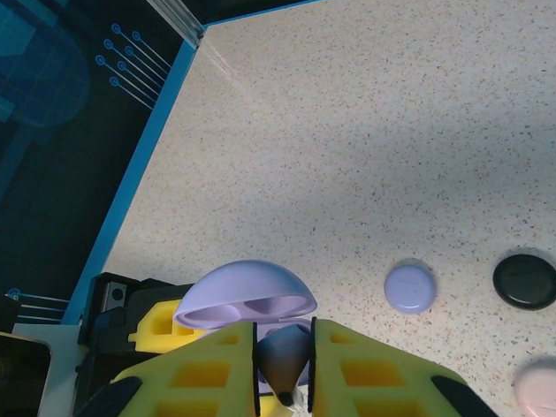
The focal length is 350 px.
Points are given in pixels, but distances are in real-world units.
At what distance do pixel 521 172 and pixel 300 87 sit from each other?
330 millimetres

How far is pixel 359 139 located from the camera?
0.46m

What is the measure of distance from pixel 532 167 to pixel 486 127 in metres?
0.07

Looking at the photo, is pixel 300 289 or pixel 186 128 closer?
pixel 300 289

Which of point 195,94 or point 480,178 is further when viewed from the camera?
point 195,94

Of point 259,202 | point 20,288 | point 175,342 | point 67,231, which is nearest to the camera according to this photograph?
point 175,342

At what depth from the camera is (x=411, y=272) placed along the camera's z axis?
34.6cm

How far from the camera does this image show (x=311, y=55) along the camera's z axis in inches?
22.09

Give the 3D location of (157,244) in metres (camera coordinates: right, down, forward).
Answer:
(-0.202, 0.060, 0.580)

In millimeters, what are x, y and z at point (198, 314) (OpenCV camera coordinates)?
(-26, 35, 113)

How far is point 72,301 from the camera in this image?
2.153 feet

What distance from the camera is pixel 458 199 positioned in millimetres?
368

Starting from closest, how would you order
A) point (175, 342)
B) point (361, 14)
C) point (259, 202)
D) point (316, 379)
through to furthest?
point (316, 379), point (175, 342), point (259, 202), point (361, 14)

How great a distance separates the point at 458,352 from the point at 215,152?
0.45 m

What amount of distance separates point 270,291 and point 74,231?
0.68 m

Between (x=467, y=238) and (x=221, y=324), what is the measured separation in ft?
1.04

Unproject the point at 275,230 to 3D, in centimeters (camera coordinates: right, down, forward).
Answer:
(-0.4, 2.9, 47.1)

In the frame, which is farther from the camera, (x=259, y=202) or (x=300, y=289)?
(x=259, y=202)

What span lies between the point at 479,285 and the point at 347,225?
152mm

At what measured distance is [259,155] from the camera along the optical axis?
21.11 inches

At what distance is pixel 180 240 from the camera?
21.86 inches

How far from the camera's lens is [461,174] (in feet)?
1.23

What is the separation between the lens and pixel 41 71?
1.916 feet
